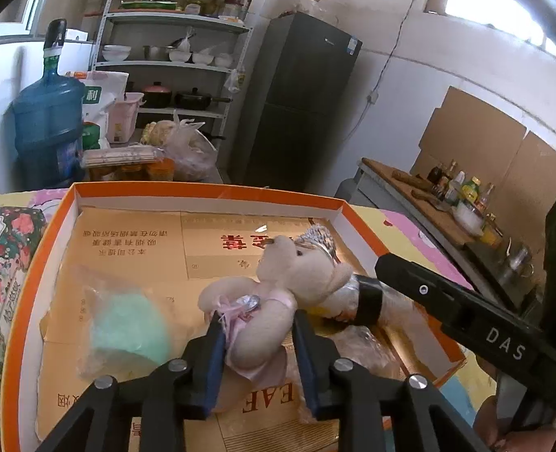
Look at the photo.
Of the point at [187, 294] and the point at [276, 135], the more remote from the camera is the point at [276, 135].
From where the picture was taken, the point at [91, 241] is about 16.2 cm away.
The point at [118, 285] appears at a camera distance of 14.3 cm.
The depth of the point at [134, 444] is 7.0 cm.
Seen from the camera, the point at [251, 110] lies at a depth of 174.3 cm.
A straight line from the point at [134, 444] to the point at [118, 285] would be 10.6 cm long.
